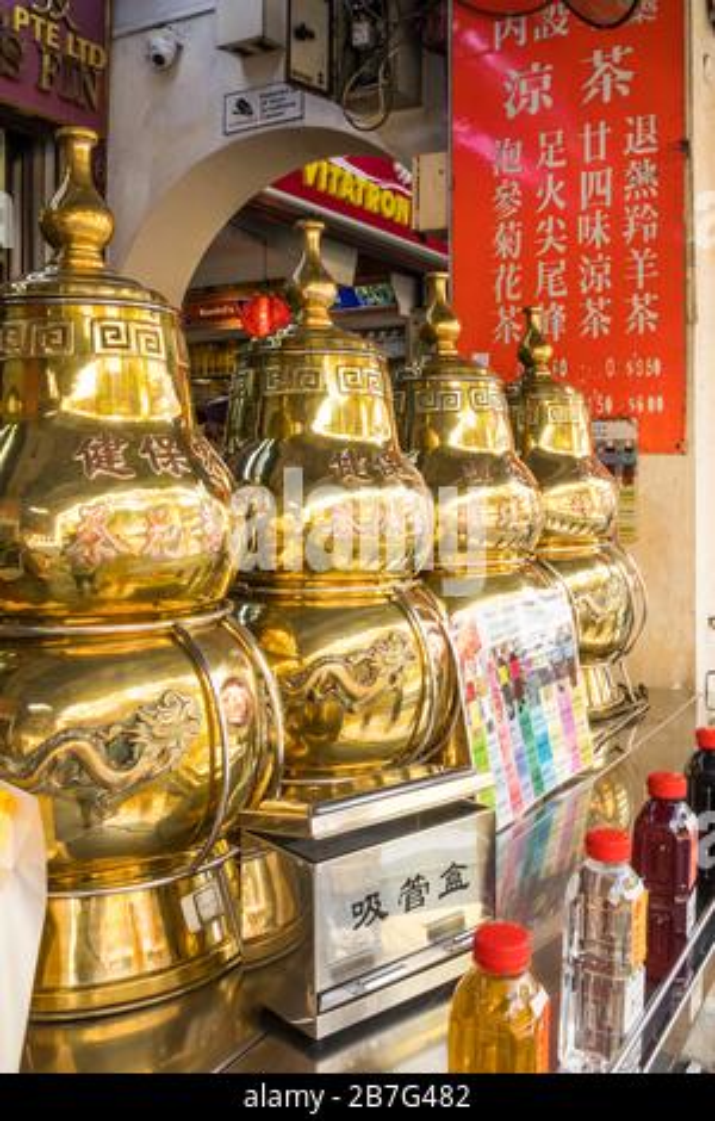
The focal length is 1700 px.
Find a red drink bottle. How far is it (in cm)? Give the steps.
Pixel: (668, 869)
Endpoints: (661, 979), (668, 773)
Span in the image = √((668 − 661)² + (979 − 773)²) = 206 px
Actual span ≈ 20.3 cm
Distance from the camera = focal length × actual span ÷ span in the image = 1700 × 20.3 ÷ 206 = 167.5 cm
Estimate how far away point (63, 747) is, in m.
1.364
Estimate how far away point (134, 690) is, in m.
1.390
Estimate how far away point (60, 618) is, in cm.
139.9
